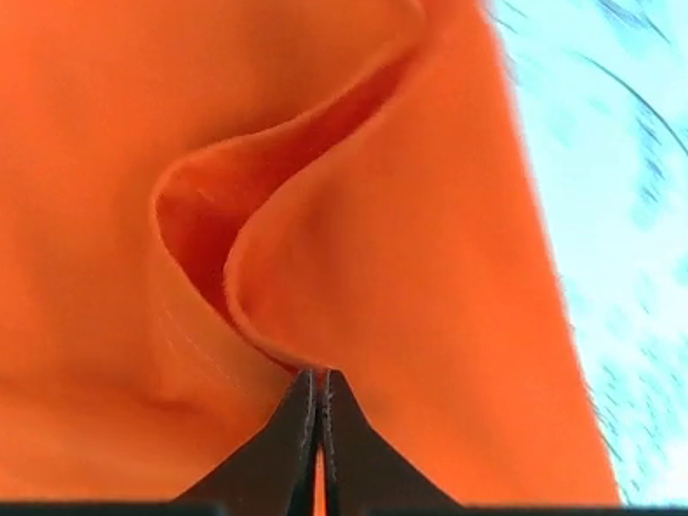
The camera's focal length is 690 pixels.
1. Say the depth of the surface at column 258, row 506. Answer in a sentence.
The surface at column 258, row 506 sits about 7.6 centimeters away.
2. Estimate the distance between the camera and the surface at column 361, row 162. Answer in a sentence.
The camera is 17.5 centimeters from the surface at column 361, row 162.
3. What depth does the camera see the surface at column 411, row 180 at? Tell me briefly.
About 17.7 centimeters from the camera.
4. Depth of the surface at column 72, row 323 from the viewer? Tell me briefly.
Roughly 17.4 centimeters.
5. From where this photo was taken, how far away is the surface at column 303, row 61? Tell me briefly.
Roughly 17.0 centimeters from the viewpoint.
